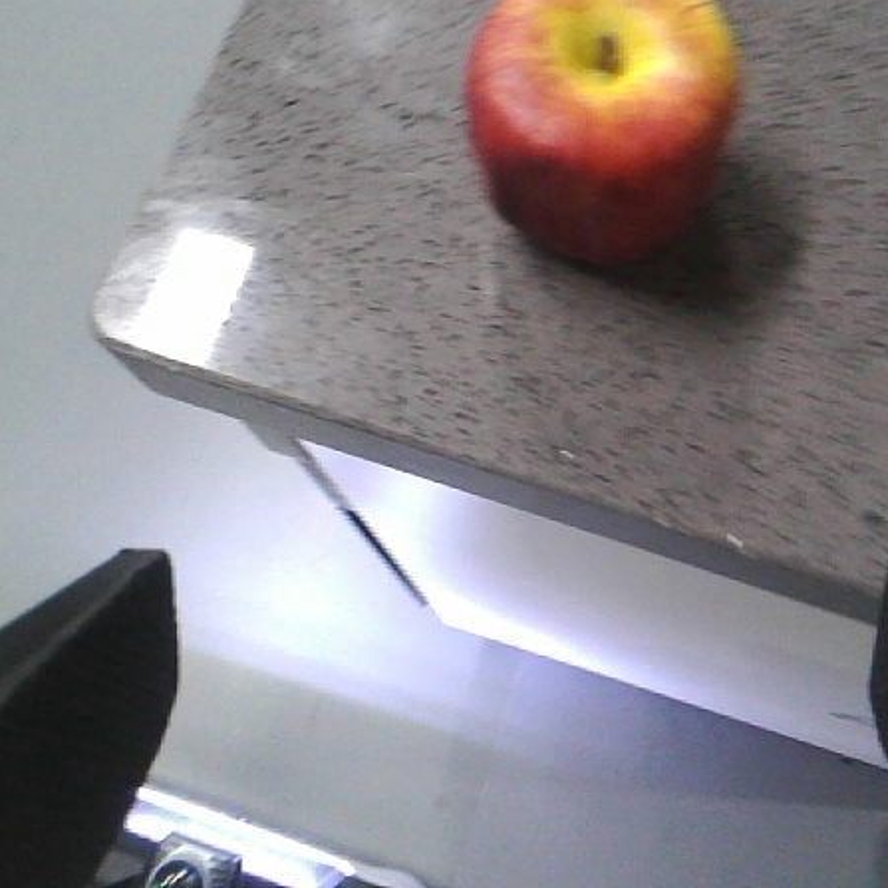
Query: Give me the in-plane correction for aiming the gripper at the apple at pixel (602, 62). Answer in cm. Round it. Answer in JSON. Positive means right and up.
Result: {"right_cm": 2, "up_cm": 6}
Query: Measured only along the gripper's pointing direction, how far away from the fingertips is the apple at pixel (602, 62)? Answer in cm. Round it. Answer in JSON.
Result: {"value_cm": 14}
